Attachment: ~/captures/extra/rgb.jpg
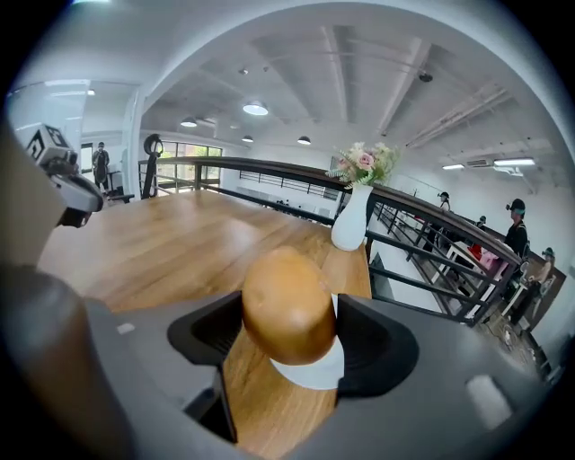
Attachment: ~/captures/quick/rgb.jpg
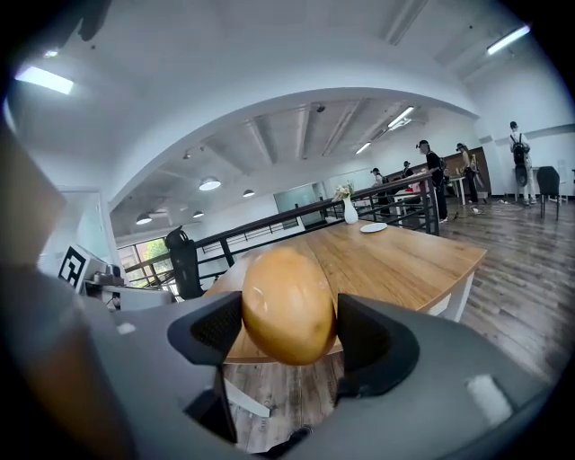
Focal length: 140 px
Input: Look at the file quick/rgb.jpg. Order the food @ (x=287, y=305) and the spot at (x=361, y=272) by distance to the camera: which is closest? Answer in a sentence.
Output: Looking at the food @ (x=287, y=305) and the spot at (x=361, y=272), what sits nearer the lens is the food @ (x=287, y=305).
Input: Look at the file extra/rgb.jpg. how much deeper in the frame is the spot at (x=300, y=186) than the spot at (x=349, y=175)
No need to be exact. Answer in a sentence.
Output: The spot at (x=300, y=186) sits deeper in the scene than the spot at (x=349, y=175), by 572 centimetres.
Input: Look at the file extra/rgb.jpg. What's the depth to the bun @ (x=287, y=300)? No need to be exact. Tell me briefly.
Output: The bun @ (x=287, y=300) is at a depth of 7 centimetres.
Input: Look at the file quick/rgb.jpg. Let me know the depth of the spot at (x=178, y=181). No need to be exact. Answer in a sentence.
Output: Looking through the camera, the spot at (x=178, y=181) is about 418 centimetres away.
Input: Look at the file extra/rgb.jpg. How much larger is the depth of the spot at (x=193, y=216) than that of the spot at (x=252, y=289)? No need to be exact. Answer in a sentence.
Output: Subtracting the depth of the spot at (x=252, y=289) from that of the spot at (x=193, y=216) gives 34 centimetres.
